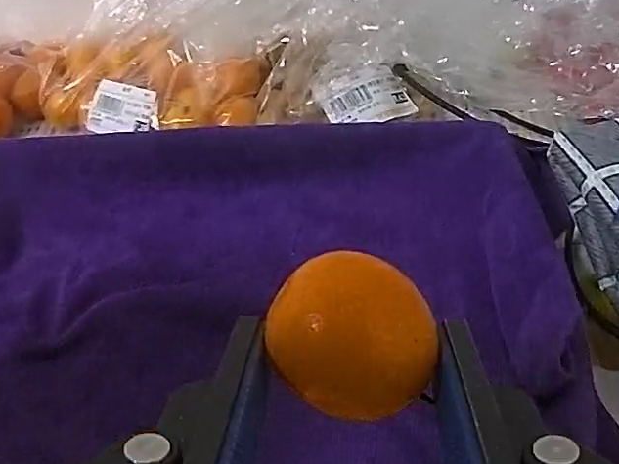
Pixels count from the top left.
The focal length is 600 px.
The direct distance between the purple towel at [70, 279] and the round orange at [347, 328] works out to 24.3 cm.
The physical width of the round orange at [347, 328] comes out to 3.3 cm.
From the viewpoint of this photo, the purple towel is 29.5 cm away.
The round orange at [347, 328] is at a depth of 10.5 cm.
